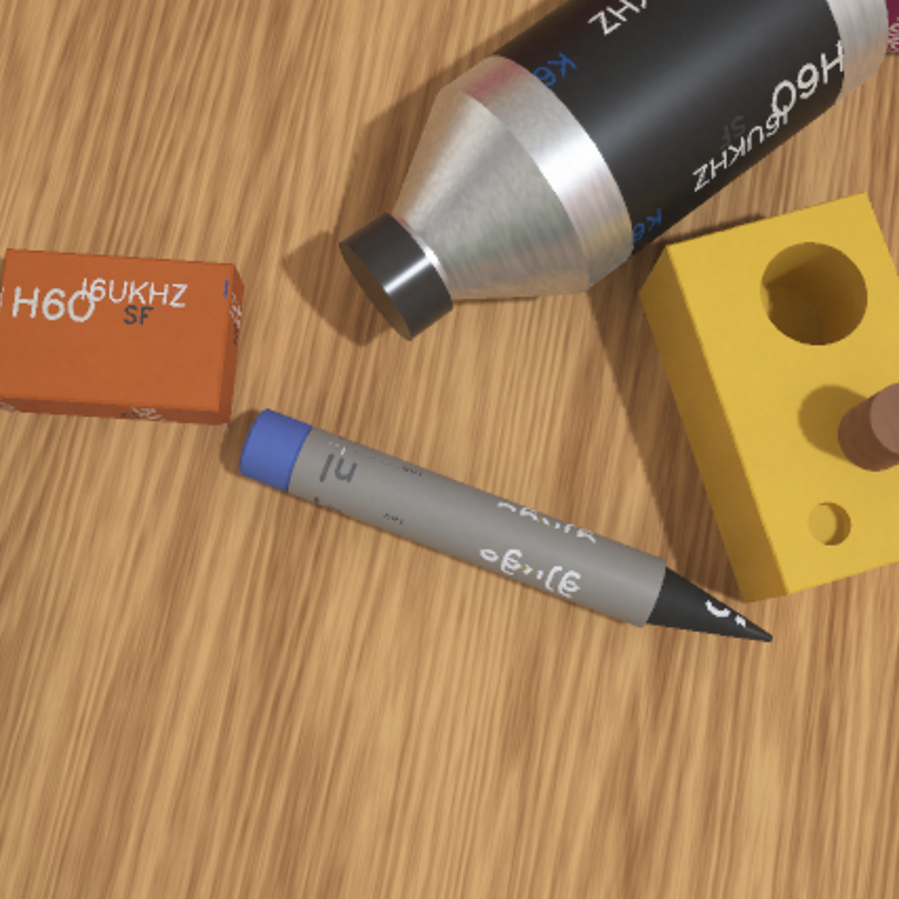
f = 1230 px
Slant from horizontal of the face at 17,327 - 0 degrees
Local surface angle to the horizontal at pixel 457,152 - 40 degrees
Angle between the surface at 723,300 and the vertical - 90 degrees
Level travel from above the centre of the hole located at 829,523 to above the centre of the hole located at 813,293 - 6 centimetres
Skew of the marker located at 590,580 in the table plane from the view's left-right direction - 21 degrees
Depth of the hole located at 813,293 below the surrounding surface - 3 centimetres
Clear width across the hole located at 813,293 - 3 centimetres
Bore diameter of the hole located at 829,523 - 1 centimetre
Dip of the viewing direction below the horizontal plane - 80 degrees
